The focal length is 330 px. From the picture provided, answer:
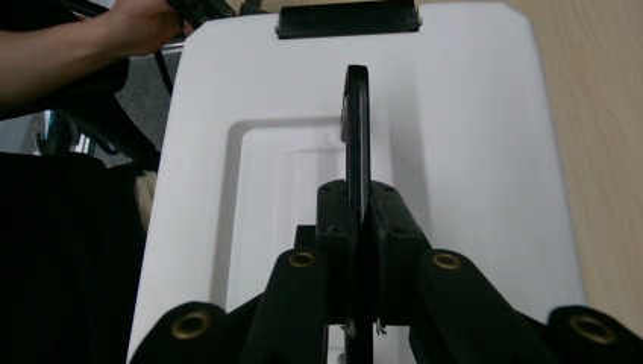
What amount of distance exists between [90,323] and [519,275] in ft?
1.316

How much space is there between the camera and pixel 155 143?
1174 millimetres

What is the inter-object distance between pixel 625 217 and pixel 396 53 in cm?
25.7

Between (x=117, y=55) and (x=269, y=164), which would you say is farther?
(x=117, y=55)

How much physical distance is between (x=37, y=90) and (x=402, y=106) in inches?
17.73

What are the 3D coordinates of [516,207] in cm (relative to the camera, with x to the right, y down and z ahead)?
(6.8, 0.9, 11.3)

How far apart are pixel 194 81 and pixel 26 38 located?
341mm

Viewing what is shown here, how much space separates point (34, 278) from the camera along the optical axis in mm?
334

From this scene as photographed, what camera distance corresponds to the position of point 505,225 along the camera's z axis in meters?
0.112

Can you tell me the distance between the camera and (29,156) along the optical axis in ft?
1.393

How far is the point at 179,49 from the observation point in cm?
123.9

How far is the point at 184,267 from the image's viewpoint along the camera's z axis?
0.131 m

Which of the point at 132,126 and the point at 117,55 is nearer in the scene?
the point at 117,55

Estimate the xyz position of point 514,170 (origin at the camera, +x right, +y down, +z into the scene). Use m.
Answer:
(0.070, -0.004, 0.118)

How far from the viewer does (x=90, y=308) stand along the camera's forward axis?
1.118 ft

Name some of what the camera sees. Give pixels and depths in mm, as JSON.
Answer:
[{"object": "white lid", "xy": [469, 152], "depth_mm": 126}, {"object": "handle", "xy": [357, 129], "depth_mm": 92}, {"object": "black latch", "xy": [348, 18], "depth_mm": 146}]

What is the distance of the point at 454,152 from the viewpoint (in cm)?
12.8
